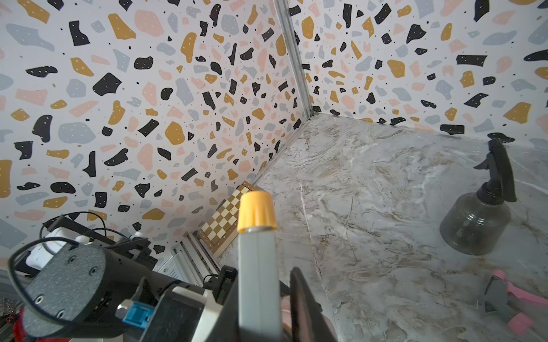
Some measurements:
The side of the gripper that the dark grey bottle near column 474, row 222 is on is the right.
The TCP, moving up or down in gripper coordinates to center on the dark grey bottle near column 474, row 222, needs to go 14.6 cm down.
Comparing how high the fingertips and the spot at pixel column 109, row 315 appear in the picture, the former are higher.
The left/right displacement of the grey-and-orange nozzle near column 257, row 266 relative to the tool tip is 0.5 cm left.
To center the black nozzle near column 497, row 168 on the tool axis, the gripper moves 34.6 cm right and 4.2 cm down.
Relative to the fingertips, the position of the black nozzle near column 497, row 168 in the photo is higher.
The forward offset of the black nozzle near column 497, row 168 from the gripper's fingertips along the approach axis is 20.3 cm.
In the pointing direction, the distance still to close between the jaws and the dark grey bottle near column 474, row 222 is 21.1 cm.
